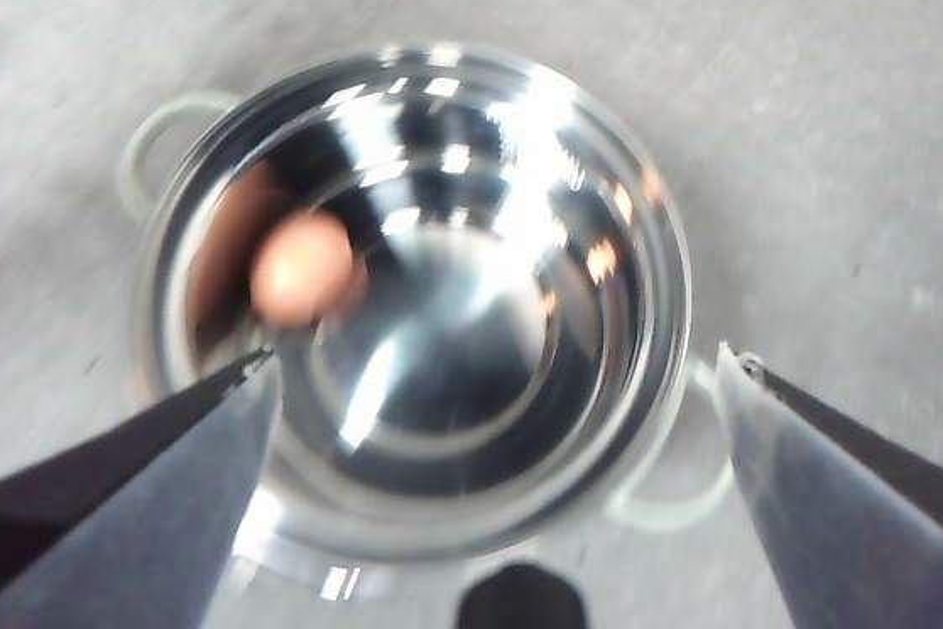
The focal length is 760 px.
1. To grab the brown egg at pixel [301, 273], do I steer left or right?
left
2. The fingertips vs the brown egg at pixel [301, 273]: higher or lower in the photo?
lower
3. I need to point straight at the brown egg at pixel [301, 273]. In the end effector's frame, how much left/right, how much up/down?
10.1 cm left / 8.5 cm down
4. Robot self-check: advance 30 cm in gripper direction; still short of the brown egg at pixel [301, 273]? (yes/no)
no
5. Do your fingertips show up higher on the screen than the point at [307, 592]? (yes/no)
yes
